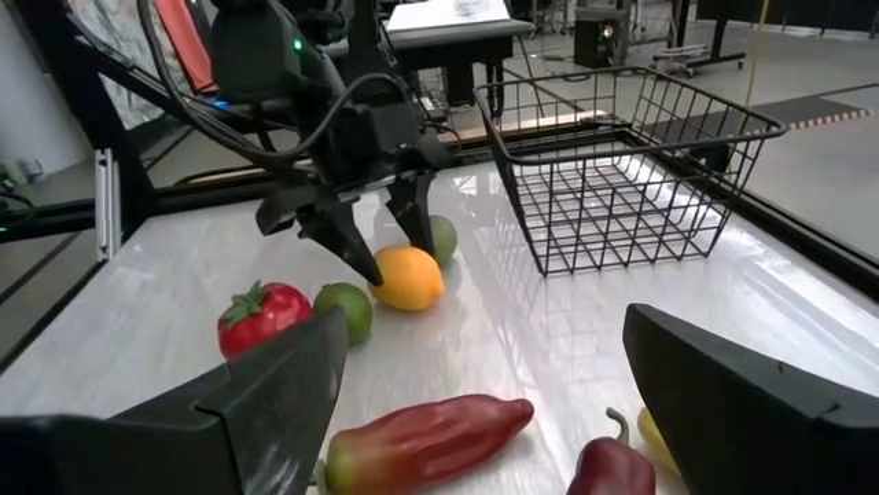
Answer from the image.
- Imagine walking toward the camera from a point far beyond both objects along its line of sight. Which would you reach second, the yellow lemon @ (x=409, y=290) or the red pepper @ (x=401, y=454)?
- the red pepper
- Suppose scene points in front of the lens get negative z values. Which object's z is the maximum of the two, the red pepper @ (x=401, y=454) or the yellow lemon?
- the red pepper
